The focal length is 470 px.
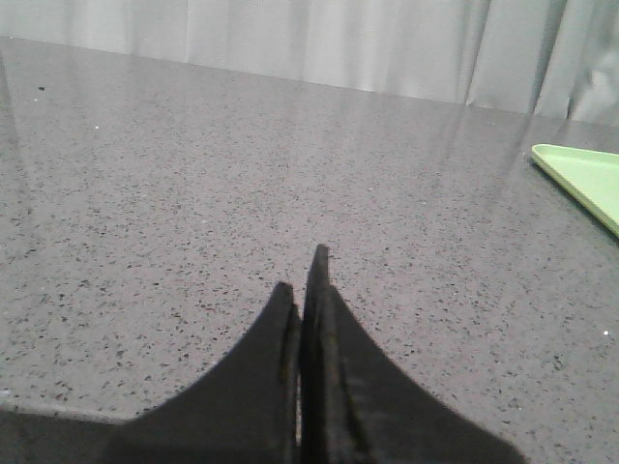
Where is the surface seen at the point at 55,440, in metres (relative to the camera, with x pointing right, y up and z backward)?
(-0.092, -0.083, -0.173)

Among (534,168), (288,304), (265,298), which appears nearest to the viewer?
(288,304)

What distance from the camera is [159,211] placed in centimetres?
31.3

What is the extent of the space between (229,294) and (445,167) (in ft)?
0.96

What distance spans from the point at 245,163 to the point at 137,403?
254mm

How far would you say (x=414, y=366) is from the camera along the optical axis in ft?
0.70

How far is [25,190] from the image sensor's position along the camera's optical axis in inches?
12.32

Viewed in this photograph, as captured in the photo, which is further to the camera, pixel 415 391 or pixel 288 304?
pixel 288 304

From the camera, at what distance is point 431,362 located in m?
0.22

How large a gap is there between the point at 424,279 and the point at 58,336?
190 mm

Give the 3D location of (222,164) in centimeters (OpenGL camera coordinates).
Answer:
(-7.4, 3.8, -39.9)

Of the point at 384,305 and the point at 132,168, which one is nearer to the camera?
the point at 384,305

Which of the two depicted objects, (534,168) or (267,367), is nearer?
(267,367)

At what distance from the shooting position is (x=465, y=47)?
2.368 feet

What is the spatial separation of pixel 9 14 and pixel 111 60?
192 mm

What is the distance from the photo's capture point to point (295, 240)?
0.30 meters

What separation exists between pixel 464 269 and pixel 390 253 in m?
0.05

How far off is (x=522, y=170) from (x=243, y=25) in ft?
1.51

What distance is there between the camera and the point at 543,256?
325 mm

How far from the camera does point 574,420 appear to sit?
20.0 cm

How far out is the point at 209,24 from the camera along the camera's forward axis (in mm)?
723

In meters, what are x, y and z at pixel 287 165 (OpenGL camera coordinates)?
(-0.020, 0.039, -0.416)

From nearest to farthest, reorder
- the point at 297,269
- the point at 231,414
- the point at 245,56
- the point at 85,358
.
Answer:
the point at 231,414 → the point at 85,358 → the point at 297,269 → the point at 245,56
